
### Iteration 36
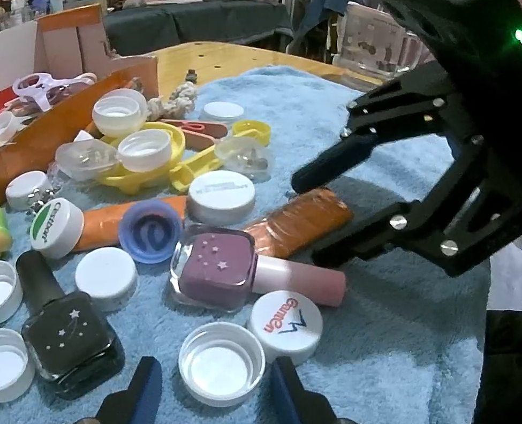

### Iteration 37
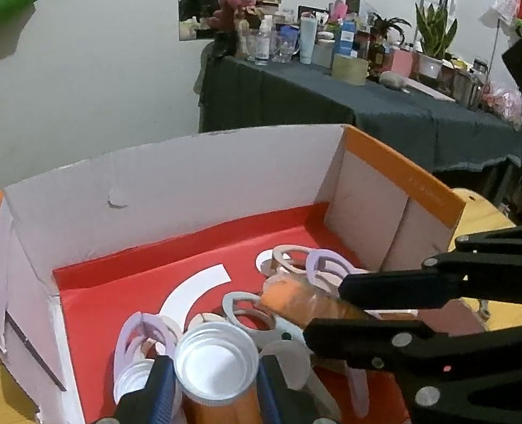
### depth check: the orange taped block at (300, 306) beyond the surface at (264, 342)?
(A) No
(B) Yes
(A) No

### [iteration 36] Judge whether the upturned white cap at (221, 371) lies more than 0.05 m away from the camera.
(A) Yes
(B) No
(A) Yes

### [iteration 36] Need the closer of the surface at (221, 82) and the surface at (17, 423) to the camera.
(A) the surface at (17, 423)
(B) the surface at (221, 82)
(A) the surface at (17, 423)

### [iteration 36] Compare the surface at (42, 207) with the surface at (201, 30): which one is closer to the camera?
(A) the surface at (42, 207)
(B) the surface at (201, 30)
(A) the surface at (42, 207)

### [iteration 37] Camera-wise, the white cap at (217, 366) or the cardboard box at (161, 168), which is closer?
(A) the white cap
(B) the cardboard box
(A) the white cap

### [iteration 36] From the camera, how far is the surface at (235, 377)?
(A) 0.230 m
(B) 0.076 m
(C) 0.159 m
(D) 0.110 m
(D) 0.110 m

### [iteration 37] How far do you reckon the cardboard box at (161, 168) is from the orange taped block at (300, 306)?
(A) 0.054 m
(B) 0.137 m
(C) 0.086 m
(B) 0.137 m

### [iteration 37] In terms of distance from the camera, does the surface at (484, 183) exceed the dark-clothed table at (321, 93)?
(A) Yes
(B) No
(A) Yes

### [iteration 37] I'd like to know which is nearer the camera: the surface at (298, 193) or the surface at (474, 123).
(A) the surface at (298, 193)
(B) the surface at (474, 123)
(A) the surface at (298, 193)

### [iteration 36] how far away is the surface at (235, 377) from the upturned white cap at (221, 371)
0.006 m

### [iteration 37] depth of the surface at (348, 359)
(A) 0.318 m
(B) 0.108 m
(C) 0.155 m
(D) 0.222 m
(B) 0.108 m

